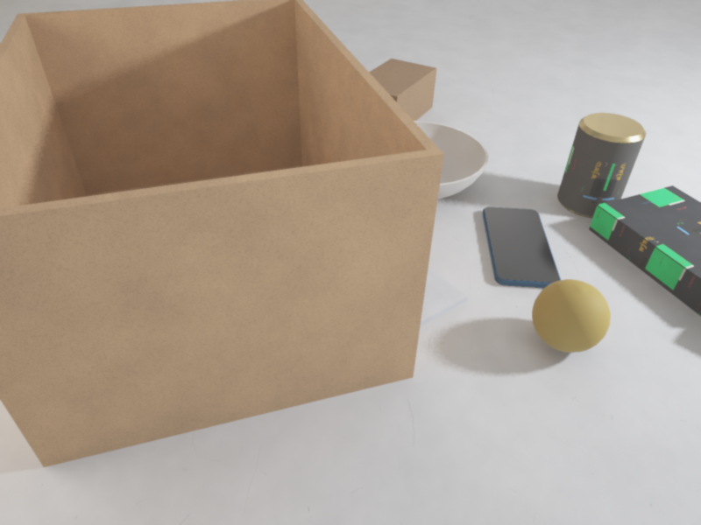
Depth of the can at pixel (599, 162) from the viewer? -> 63.0 centimetres
How far from the camera would you say point (299, 234) is? -> 34.6 centimetres
If I'm looking through this camera, how far away is the ball at pixel (570, 316)? -> 46.6 centimetres
Estimate the real-world distance between the ball at pixel (570, 316) and the phone at pixel (519, 248). -> 16.3 centimetres
What distance is the phone at pixel (519, 248) from the camera at? -> 61.6 centimetres
If you measured from the camera, how much farther would point (566, 345) be than point (320, 268)? -> 10.7 centimetres
